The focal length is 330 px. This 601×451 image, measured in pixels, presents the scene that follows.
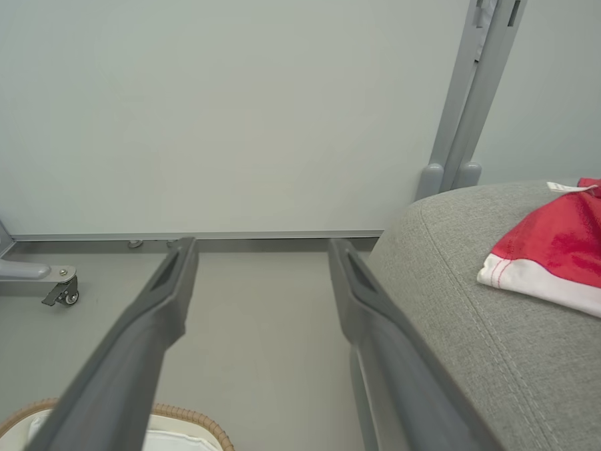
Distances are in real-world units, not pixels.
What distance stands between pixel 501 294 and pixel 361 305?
0.232 metres

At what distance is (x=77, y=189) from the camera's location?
2.071 ft

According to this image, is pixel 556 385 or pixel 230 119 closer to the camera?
pixel 556 385

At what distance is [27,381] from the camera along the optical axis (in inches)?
19.98

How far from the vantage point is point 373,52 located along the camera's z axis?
526mm

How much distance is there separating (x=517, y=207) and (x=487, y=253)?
7.4 centimetres

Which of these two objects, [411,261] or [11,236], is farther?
[11,236]

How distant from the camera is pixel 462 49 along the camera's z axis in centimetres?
53.7

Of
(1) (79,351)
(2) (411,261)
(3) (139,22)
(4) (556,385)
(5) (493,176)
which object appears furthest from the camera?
(5) (493,176)

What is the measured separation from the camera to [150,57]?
49.4 centimetres

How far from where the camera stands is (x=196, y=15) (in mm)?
466

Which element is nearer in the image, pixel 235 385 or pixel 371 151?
pixel 235 385

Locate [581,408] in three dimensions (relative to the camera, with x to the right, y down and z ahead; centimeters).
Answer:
(16.0, 10.4, 20.4)

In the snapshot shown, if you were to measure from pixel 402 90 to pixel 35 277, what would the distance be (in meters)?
0.786

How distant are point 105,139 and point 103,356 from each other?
632 millimetres

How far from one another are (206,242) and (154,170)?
0.829 feet

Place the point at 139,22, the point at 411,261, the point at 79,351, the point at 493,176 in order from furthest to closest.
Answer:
the point at 493,176 > the point at 79,351 > the point at 139,22 > the point at 411,261

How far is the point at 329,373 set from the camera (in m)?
0.563

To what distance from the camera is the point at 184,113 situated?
555 mm

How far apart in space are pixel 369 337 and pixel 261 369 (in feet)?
1.751

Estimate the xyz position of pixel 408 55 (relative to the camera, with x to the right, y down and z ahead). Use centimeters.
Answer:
(16.8, -26.7, 53.4)

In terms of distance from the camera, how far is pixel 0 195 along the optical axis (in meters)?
0.621

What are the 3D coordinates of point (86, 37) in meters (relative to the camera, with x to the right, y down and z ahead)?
(-0.337, -0.300, 0.464)
